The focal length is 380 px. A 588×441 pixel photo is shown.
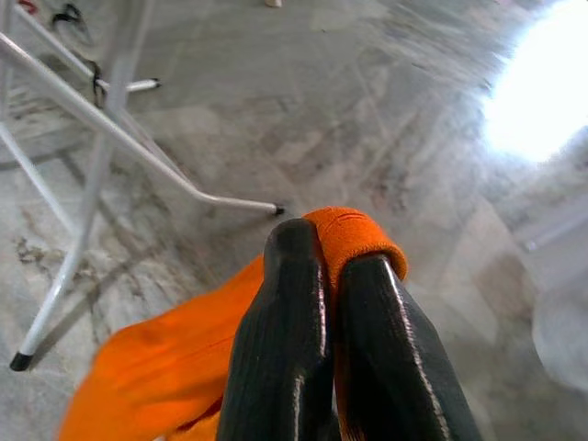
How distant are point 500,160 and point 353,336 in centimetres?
135.4

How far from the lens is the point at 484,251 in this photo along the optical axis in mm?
1011

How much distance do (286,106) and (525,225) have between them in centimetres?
79.8

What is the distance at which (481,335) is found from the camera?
0.887 metres

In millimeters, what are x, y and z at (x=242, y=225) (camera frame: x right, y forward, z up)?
(-137, 898, -9)

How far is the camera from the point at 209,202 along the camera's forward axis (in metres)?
0.789

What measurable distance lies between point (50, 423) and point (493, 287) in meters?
0.999

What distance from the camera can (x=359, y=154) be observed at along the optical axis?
3.607ft

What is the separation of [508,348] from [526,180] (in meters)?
0.590

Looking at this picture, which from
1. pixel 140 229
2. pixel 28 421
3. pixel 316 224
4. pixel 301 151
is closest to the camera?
pixel 316 224

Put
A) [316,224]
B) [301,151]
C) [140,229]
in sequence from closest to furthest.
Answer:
[316,224], [140,229], [301,151]

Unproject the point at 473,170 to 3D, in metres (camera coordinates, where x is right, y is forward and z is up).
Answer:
(0.552, 1.172, 0.163)

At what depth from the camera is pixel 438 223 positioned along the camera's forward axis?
3.369ft

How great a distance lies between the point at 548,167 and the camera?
125.7 cm

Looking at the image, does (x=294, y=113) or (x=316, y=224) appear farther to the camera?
(x=294, y=113)

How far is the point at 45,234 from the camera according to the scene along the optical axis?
795 mm

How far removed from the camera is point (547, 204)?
3.815 ft

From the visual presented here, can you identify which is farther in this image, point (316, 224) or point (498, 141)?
point (498, 141)

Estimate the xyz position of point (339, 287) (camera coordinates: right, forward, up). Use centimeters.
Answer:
(0.8, 7.0, -1.2)

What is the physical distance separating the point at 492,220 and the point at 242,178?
0.727 m

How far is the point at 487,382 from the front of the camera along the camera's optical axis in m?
0.842

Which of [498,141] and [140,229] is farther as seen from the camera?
[498,141]

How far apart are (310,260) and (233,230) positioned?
83.2 cm
